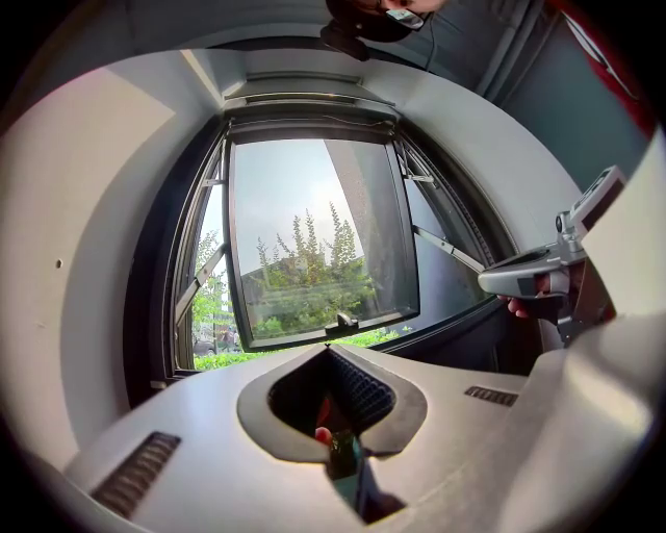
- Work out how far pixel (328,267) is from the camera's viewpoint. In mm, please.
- 556 millimetres
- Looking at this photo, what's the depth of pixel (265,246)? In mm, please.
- 500 millimetres
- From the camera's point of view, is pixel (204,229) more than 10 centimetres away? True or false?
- true
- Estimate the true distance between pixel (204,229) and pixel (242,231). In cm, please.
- 13.9 centimetres
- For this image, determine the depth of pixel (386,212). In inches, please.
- 23.8 inches
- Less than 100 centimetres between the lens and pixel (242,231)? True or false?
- true
